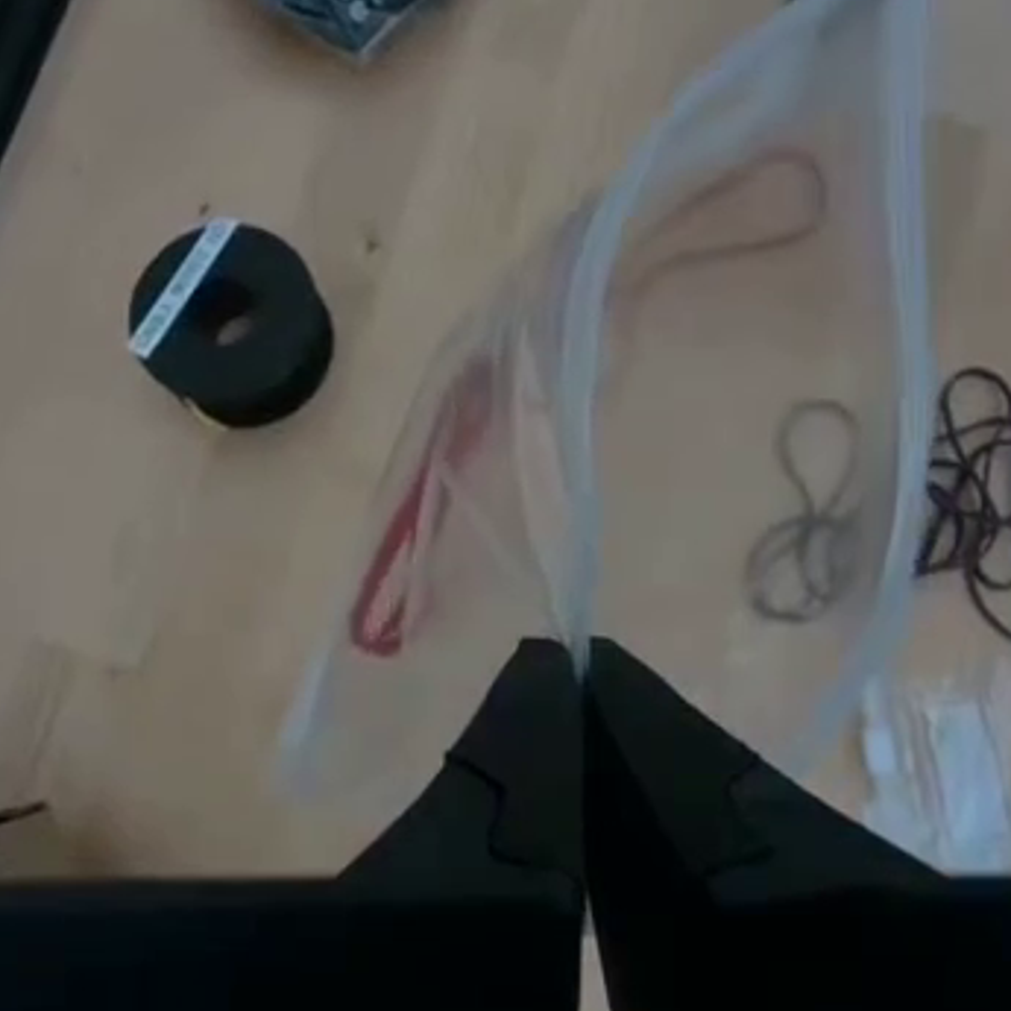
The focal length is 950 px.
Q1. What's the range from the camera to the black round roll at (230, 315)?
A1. ~346 mm

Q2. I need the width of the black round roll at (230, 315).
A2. ~72 mm

